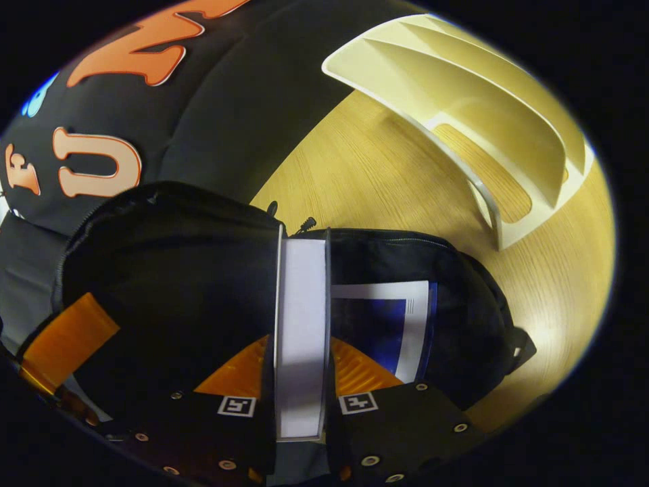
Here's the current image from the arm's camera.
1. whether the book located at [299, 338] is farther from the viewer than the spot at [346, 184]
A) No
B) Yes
A)
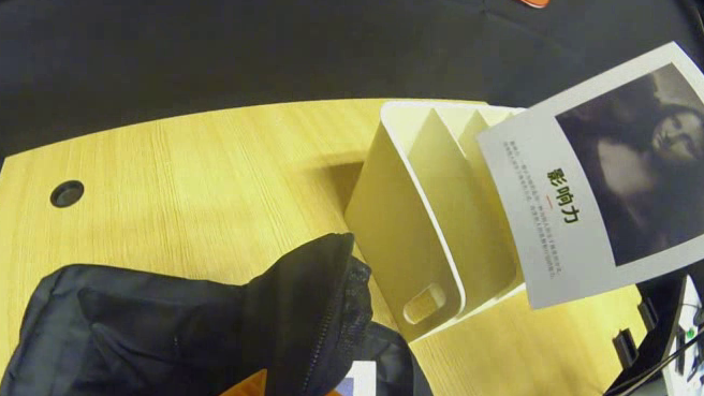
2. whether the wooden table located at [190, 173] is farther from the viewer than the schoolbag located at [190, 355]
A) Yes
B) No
A)
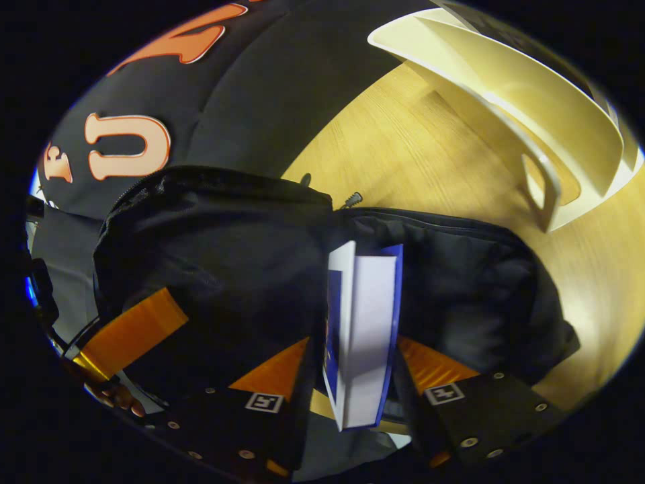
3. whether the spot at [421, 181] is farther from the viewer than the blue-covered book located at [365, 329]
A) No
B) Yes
B)
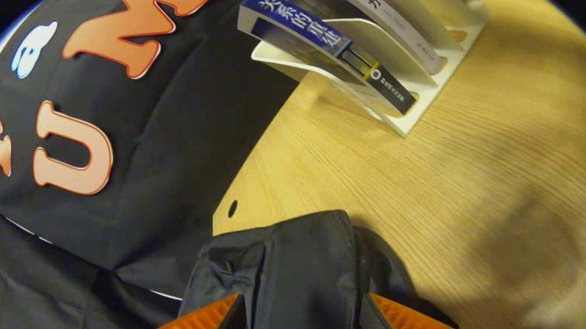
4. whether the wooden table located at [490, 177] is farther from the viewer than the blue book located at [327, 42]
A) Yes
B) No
B)
